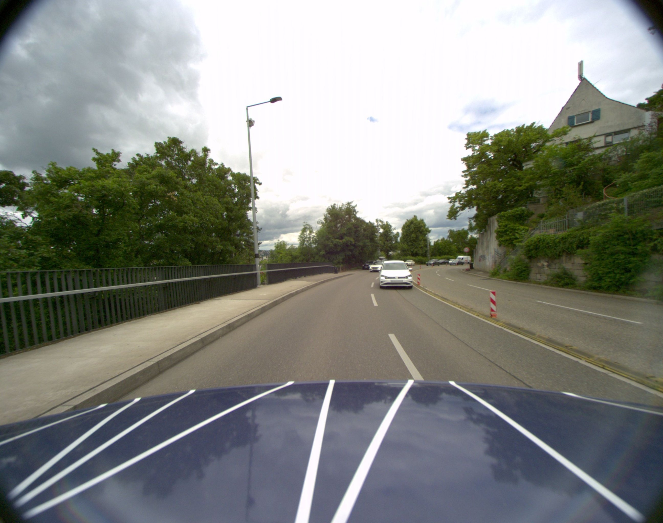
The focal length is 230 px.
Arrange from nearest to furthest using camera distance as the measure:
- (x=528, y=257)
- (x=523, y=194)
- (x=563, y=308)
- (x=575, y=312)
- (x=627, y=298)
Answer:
(x=575, y=312)
(x=563, y=308)
(x=627, y=298)
(x=528, y=257)
(x=523, y=194)

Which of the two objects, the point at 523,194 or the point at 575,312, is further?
the point at 523,194

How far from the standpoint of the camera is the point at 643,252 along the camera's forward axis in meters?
8.03

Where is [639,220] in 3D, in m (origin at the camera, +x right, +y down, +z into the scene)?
(11.09, -1.59, 8.43)

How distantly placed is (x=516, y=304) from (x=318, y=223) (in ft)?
128

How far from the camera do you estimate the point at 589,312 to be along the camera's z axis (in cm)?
726

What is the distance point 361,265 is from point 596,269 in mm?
31507

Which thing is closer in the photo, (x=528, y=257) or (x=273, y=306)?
(x=273, y=306)

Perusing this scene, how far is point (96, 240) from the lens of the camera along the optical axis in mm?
8688

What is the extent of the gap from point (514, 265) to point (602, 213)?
5.59 meters

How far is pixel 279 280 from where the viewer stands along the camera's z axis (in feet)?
51.7

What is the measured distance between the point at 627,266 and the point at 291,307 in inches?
480

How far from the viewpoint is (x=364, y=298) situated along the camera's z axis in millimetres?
10689

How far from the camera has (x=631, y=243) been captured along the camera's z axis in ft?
27.3

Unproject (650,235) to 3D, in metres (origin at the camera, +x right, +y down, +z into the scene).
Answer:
(10.61, -0.95, 7.77)

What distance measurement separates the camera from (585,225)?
1051cm

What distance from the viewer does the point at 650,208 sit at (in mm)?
8234

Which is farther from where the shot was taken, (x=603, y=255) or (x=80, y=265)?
(x=603, y=255)

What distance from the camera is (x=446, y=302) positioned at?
8844mm

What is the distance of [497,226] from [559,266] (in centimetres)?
1061

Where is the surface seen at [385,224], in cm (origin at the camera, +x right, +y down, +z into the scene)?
(1313, -998, 5816)

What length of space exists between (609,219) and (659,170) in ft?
24.2

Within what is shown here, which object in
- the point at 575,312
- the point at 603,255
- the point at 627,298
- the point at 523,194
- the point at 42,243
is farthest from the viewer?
the point at 523,194
